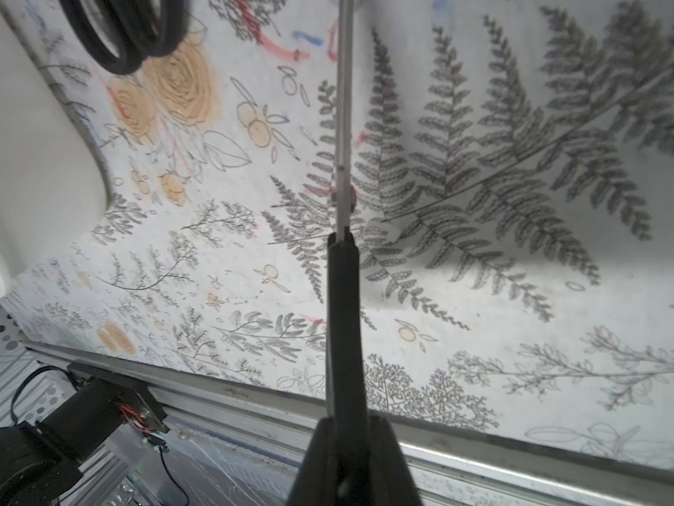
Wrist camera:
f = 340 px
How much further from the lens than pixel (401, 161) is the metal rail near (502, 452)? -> 5.3 cm
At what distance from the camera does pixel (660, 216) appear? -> 8.4 cm
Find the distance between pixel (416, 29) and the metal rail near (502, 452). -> 17.5 cm
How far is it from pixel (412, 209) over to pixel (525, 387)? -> 8.2 cm
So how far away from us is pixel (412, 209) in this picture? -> 11.8 cm
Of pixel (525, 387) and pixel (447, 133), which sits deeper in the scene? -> pixel (525, 387)
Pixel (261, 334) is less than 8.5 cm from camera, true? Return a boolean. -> false
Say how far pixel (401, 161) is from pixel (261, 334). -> 14.3 cm
